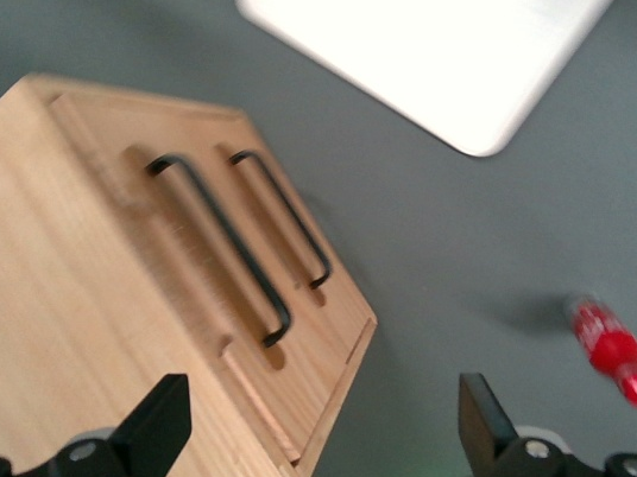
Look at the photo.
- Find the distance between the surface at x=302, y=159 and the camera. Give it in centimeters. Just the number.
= 61.6
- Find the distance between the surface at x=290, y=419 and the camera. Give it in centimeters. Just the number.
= 34.5
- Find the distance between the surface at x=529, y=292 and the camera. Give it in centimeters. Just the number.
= 56.6
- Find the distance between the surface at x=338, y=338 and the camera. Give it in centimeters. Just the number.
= 49.9
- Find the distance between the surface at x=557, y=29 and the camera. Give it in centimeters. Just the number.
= 49.5
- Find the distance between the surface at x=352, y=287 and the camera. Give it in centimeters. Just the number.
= 61.3
